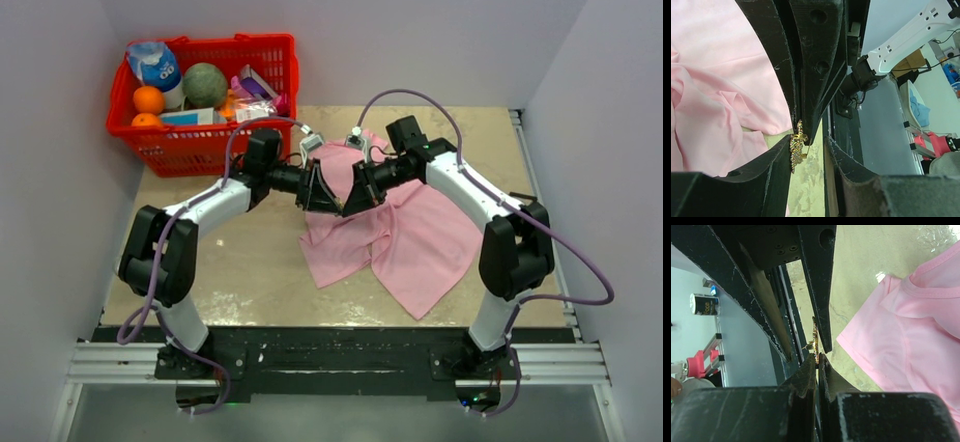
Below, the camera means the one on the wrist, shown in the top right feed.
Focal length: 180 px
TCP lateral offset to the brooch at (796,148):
1 cm to the left
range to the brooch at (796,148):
14 cm
